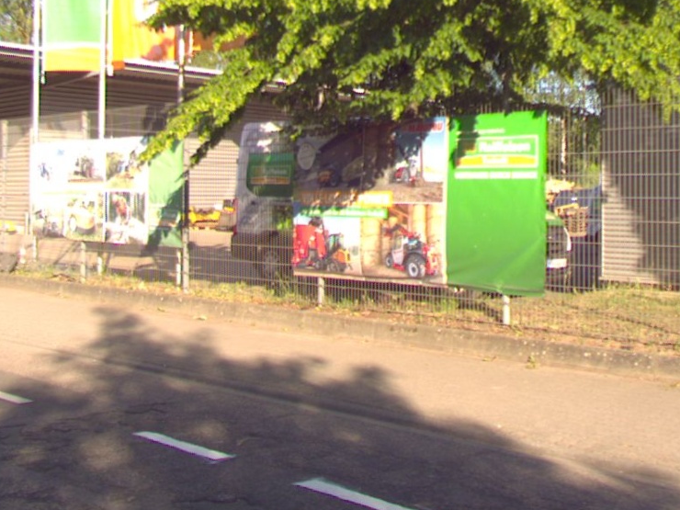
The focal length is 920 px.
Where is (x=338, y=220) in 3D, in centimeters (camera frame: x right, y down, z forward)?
(0, -39, 1019)

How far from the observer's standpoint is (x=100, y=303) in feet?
41.7

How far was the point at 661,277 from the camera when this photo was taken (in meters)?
12.4

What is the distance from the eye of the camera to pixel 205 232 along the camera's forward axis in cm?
1190

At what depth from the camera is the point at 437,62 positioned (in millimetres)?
7789

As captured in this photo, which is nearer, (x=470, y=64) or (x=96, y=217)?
(x=470, y=64)

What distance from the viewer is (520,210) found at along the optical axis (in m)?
8.67

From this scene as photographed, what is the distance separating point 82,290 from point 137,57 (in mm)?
3543

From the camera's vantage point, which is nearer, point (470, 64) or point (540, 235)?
point (470, 64)

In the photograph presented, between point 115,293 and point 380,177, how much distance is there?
5133 millimetres

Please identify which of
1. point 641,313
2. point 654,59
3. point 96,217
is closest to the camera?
point 654,59

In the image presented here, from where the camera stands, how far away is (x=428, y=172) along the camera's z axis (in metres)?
9.39

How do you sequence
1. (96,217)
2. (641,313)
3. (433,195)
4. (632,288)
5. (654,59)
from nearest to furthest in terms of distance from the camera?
(654,59)
(433,195)
(641,313)
(632,288)
(96,217)

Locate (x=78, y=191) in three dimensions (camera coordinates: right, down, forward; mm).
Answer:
(-3958, -948, 14009)

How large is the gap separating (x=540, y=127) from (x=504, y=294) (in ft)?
5.24

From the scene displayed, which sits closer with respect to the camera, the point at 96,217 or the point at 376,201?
the point at 376,201

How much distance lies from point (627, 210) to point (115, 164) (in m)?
7.29

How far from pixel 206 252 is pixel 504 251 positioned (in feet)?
15.1

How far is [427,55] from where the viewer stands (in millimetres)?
7791

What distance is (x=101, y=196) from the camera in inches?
534

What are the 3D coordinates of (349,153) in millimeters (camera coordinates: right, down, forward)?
(118, -1109, 10105)

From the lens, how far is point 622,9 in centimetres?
870

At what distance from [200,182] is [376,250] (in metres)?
3.22
